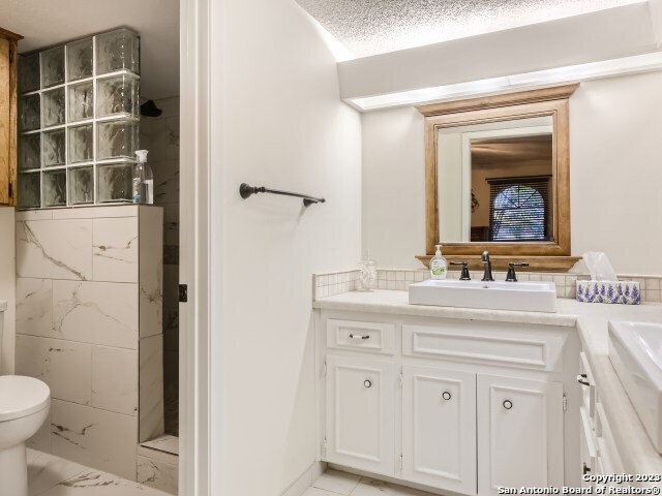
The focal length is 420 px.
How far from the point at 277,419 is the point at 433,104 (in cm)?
189

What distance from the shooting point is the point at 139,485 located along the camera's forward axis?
201cm

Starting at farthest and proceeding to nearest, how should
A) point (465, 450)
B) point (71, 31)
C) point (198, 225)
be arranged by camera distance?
point (71, 31), point (465, 450), point (198, 225)

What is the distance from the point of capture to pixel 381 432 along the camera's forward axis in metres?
1.93

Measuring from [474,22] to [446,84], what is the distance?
0.33 meters

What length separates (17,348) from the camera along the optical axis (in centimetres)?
239

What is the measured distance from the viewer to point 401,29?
219cm

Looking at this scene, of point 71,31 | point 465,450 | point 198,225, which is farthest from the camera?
point 71,31

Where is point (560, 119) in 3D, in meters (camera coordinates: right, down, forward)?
(1.18, -0.67, 2.16)

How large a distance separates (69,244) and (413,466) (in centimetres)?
205

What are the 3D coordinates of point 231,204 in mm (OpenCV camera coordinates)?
(-362, -160, 1517)

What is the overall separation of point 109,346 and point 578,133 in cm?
262

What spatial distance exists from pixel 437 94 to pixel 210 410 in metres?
1.98

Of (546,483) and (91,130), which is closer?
(546,483)

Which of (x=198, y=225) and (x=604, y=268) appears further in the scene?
(x=604, y=268)

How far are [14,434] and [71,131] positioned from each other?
4.86 ft

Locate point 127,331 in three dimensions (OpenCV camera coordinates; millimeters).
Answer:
(-1003, 411, 2062)

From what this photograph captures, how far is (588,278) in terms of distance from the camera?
2105 millimetres

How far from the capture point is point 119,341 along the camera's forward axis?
2086 mm

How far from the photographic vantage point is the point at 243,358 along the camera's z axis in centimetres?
158

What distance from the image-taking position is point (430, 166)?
8.05 ft

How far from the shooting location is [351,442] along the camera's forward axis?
2002mm

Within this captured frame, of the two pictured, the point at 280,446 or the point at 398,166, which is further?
the point at 398,166
